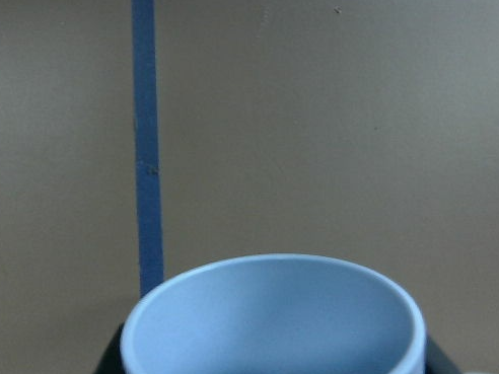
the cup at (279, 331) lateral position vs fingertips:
5mm to the right
